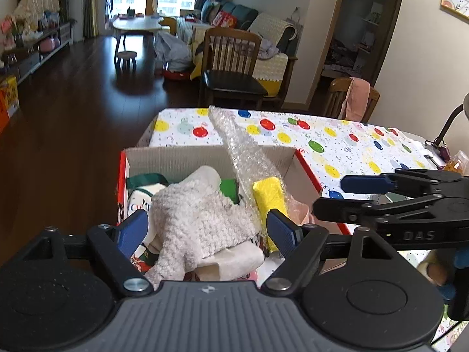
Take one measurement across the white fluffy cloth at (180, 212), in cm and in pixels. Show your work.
Physical size ≈ 8.1 cm
Edge pixels: (166, 188), (207, 256)
Apparent size = √((207 − 166)² + (256 − 188)²) = 79 px
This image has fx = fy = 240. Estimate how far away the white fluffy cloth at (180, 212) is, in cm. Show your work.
Depth = focal length × physical size ÷ apparent size = 240 × 8.1 ÷ 79 = 24.6 cm
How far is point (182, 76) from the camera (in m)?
2.41
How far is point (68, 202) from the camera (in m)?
1.14
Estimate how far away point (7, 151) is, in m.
1.34
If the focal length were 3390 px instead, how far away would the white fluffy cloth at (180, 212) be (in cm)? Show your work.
Depth = focal length × physical size ÷ apparent size = 3390 × 8.1 ÷ 79 = 347.6 cm
